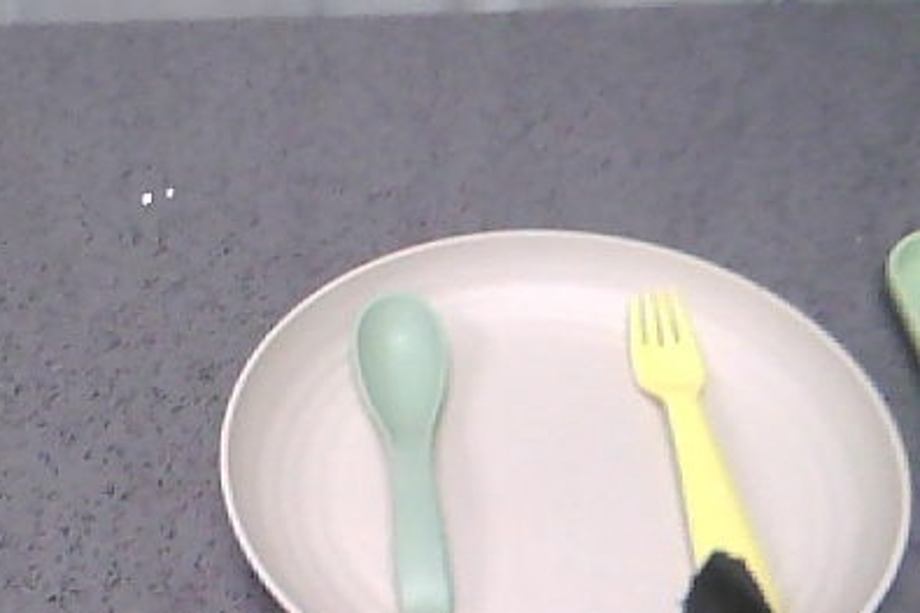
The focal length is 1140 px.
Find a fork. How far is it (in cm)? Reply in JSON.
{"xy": [669, 364], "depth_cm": 43.4}
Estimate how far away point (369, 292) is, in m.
0.45
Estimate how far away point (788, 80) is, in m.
0.59
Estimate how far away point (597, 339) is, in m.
0.45
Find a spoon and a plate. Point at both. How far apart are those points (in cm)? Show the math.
Spoon: at (399, 336), depth ≈ 43.6 cm
Plate: at (560, 499), depth ≈ 40.2 cm
Difference in the image plane ≈ 8.2 cm
Depth difference = 43.6 - 40.2 = 3.4 cm
Straight-line distance = sqrt(difference in the image plane^2 + depth difference^2) = sqrt(8.2^2 + 3.4^2) = 8.9 cm
